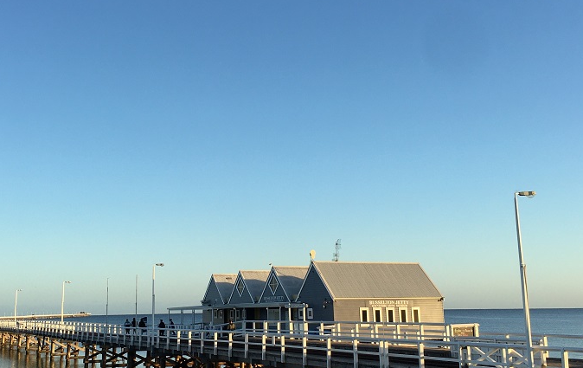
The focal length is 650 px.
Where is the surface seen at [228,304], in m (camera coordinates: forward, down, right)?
(46.92, 8.80, -4.58)

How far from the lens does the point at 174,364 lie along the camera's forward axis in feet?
130

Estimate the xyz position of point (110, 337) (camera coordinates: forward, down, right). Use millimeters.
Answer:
(45813, 11087, -13028)

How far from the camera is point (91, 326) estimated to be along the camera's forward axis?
52096mm

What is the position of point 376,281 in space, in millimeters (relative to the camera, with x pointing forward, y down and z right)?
(39736, 5946, 5085)

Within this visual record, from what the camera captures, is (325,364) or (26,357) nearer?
(325,364)

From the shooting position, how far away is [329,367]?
22947 millimetres

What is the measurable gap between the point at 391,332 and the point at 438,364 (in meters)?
11.2

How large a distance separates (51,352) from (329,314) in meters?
33.4

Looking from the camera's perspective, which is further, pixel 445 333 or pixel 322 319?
pixel 322 319

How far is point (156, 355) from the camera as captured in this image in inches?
1519

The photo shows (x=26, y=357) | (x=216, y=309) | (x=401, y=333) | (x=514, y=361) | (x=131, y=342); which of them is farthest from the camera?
(x=26, y=357)

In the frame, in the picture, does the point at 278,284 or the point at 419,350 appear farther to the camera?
the point at 278,284

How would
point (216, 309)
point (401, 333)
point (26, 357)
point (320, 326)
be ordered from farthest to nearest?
point (26, 357)
point (216, 309)
point (320, 326)
point (401, 333)

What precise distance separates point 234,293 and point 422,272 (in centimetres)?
1388

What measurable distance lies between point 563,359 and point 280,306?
26307 millimetres

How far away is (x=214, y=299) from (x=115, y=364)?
9205 millimetres

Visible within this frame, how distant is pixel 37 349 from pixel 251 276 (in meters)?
32.2

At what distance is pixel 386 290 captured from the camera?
1549 inches

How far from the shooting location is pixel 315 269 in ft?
129

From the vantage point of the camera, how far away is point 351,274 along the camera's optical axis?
39.8 metres

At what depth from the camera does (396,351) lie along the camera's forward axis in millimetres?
25345

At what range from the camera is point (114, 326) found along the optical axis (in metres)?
46.0
